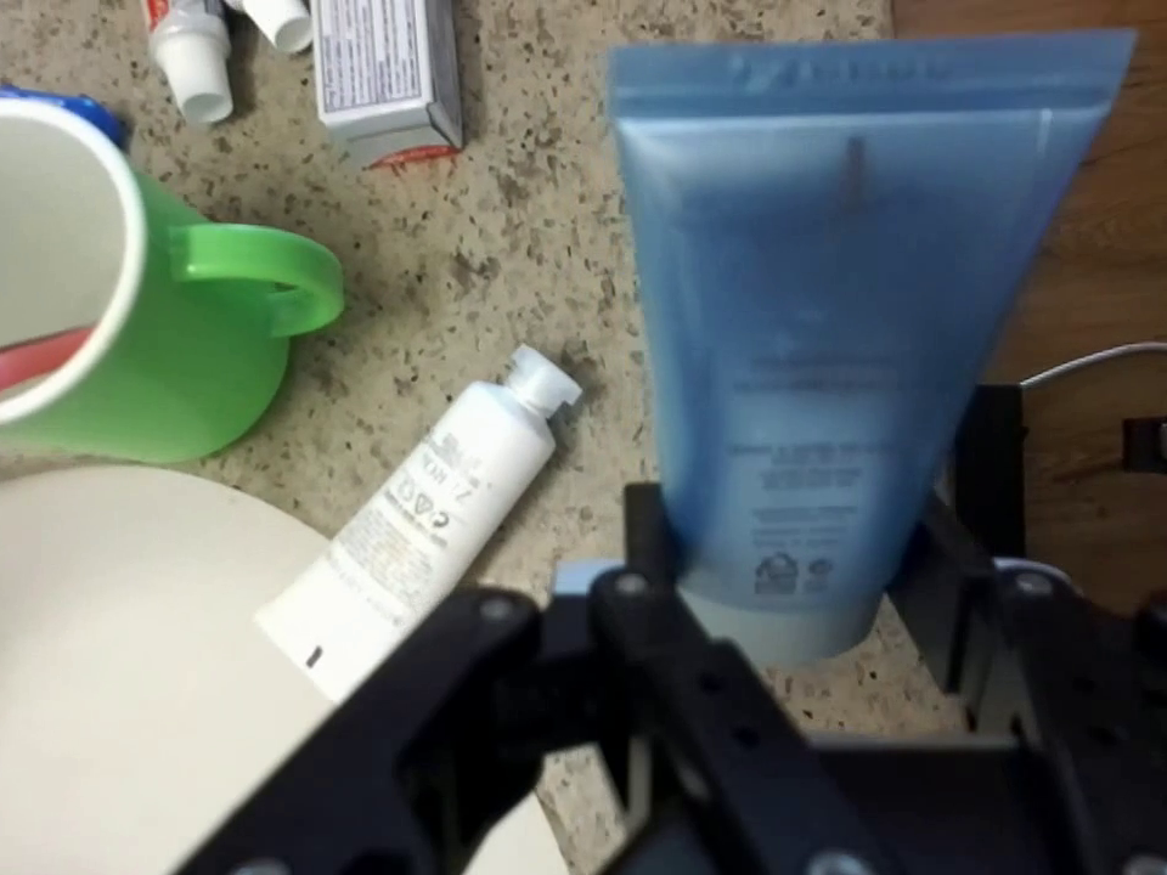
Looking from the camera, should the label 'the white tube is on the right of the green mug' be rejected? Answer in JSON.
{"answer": "no"}
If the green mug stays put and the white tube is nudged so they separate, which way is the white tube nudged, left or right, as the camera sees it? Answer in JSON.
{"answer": "right"}
